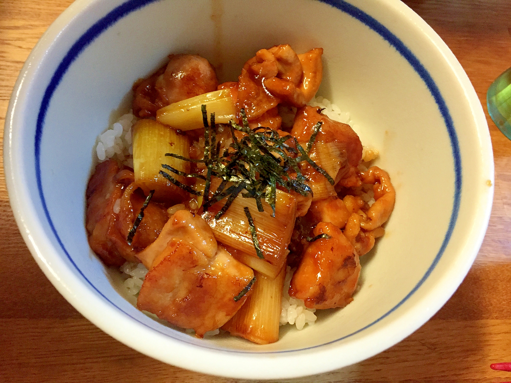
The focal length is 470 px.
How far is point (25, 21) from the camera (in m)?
0.23
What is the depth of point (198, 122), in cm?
19.6
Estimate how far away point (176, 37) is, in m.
0.20
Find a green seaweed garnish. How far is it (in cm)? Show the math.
Position in the image: (248, 167)
Edge pixels: (160, 172), (321, 167)
Size in the image = sqrt((321 - 160)^2 + (172 - 167)^2) = 161 px
Real size: about 6.3 cm
Depth = focal length * real size / size in the image = 470 * 6.3 / 161 = 18.4 cm
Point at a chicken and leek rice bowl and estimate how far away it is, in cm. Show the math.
Position in the image: (236, 197)
Edge pixels: (91, 177), (387, 215)
Size in the image = sqrt((387 - 91)^2 + (215 - 177)^2) = 298 px
Real size: about 11.8 cm
Depth = focal length * real size / size in the image = 470 * 11.8 / 298 = 18.6 cm
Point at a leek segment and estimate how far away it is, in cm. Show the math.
Position in the image: (155, 156)
Edge pixels: (149, 119), (170, 202)
Size in the image = sqrt((170 - 149)^2 + (202 - 119)^2) = 86 px
Real size: about 3.5 cm
Depth = focal length * real size / size in the image = 470 * 3.5 / 86 = 19.1 cm
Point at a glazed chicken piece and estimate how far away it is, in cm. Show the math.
Position in the image: (193, 277)
Edge pixels: (170, 217), (213, 328)
Size in the image = sqrt((213 - 170)^2 + (328 - 217)^2) = 119 px
Real size: about 4.3 cm
Depth = focal length * real size / size in the image = 470 * 4.3 / 119 = 17.0 cm
